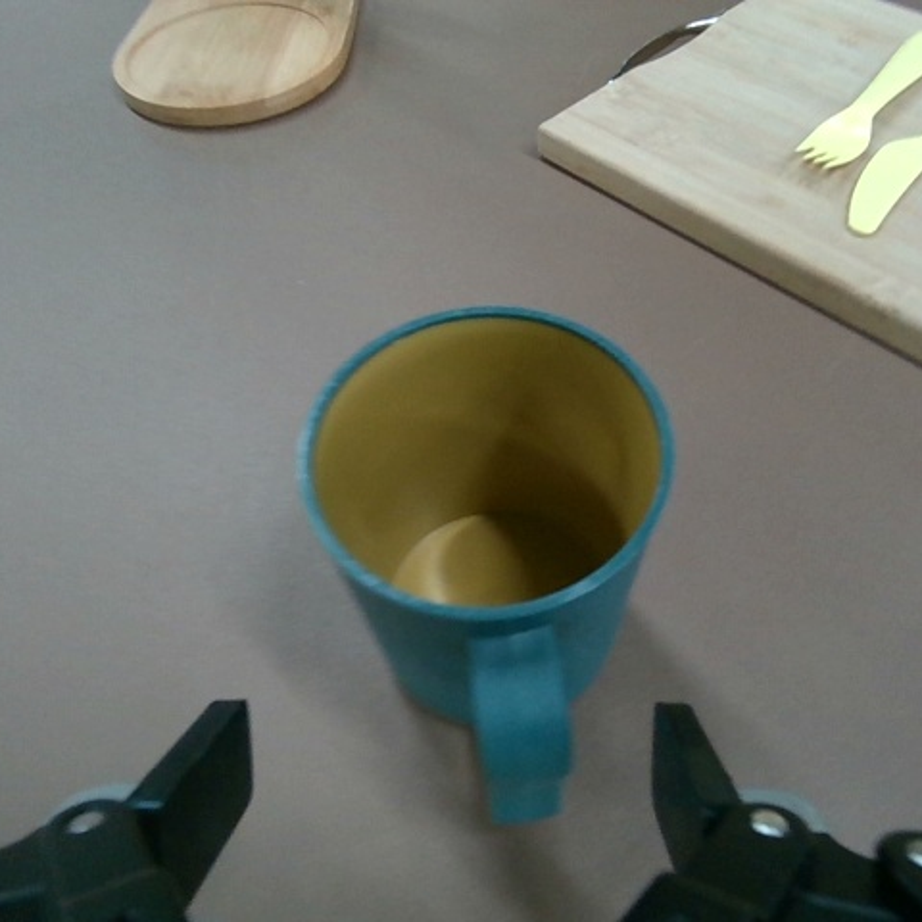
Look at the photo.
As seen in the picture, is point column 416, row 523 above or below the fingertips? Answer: Above.
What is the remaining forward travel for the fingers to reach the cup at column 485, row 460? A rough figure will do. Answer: Approx. 3in.
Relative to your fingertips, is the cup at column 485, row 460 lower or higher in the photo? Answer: Higher.
